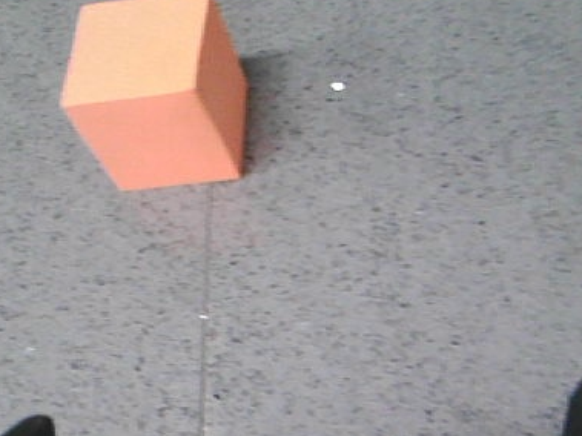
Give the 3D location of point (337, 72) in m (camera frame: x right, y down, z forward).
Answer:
(0.023, -0.073, 0.385)

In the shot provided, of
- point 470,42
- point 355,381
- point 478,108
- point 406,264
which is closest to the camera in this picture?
point 355,381

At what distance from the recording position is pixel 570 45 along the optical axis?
36.3 cm

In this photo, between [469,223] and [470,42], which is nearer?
[469,223]

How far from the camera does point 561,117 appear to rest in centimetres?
34.2

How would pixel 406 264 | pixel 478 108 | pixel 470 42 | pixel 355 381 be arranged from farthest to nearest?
pixel 470 42 > pixel 478 108 > pixel 406 264 > pixel 355 381

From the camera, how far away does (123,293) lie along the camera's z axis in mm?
338

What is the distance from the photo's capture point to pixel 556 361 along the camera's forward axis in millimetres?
282

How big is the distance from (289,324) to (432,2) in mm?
192

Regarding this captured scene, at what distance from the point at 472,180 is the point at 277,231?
0.089m

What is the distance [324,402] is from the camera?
29.2 cm

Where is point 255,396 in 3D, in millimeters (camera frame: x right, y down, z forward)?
(-14, 71, 299)

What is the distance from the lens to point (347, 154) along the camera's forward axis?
355 millimetres

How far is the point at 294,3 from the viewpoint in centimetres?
41.9

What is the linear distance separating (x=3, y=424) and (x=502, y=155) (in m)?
0.243

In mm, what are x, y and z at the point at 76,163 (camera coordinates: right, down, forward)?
(-109, -27, 388)

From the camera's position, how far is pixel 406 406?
0.284 m

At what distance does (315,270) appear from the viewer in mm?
324

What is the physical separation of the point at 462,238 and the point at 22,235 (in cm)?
20.9

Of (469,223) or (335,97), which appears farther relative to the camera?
(335,97)

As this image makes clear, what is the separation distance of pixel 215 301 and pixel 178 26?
0.120 meters

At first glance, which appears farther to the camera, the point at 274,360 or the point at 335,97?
the point at 335,97

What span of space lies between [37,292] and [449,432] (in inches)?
7.64
